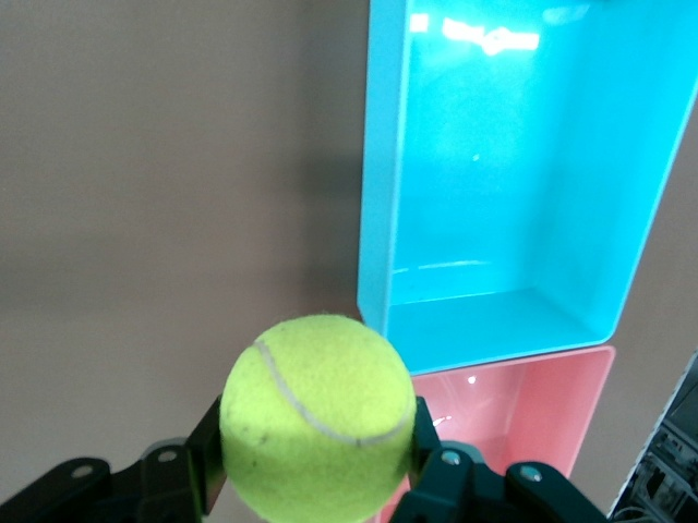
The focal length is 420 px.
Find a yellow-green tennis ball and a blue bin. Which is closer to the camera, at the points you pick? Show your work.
Yellow-green tennis ball: at (319, 405), depth ≈ 11.9 cm
Blue bin: at (527, 119), depth ≈ 39.7 cm
Compare the depths: 11.9 < 39.7
Closer: yellow-green tennis ball
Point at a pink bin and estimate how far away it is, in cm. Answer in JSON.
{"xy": [525, 409], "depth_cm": 54.5}
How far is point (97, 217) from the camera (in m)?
0.324
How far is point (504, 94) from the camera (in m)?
0.380
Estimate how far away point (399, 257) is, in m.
0.418
